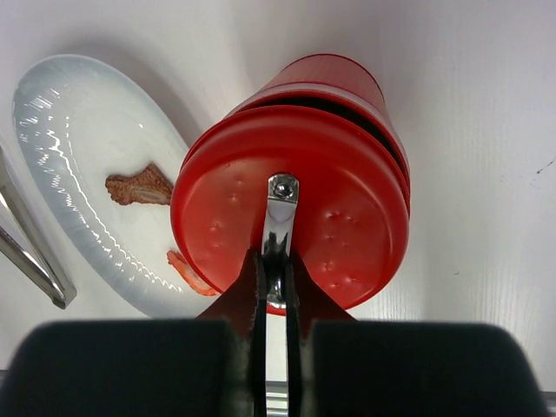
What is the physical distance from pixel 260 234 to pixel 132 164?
0.256 m

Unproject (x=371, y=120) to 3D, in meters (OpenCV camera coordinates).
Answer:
(0.037, -0.038, 0.139)

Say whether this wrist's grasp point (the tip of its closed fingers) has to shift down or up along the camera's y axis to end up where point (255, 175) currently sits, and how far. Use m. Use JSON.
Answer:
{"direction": "up", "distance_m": 0.033}

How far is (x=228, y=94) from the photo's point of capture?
29.7cm

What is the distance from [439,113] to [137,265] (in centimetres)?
36.0

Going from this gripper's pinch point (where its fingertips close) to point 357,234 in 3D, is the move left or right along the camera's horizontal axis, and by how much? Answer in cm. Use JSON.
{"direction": "right", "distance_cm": 3.1}

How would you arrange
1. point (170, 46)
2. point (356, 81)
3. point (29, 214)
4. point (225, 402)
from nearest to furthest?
point (225, 402) < point (356, 81) < point (170, 46) < point (29, 214)

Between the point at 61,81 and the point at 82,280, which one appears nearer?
the point at 61,81

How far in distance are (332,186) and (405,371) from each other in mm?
94

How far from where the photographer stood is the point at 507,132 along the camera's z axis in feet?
0.888

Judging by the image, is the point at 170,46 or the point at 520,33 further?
the point at 170,46

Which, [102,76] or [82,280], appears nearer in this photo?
[102,76]

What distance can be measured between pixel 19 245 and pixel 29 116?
220 mm

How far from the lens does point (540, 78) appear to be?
0.248 metres

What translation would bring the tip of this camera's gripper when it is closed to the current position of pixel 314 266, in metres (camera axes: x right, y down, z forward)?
(0.016, 0.004, -0.004)

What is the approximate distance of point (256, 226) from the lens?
13.7 cm

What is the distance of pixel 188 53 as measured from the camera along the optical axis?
0.286 m

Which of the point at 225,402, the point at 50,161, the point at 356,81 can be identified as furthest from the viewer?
the point at 50,161

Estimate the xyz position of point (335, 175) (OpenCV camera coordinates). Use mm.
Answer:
(19, -13, 120)

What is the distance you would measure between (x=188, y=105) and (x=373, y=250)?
0.240m

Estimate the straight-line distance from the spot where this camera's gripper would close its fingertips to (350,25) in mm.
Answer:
199

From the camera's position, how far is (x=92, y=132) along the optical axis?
1.092 ft

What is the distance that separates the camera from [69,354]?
0.106 feet

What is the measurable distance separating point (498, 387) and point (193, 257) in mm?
137

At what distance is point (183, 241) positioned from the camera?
0.150 meters

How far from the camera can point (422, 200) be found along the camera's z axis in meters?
0.313

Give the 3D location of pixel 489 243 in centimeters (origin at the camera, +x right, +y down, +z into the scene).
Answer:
(19.9, 3.0, 32.2)
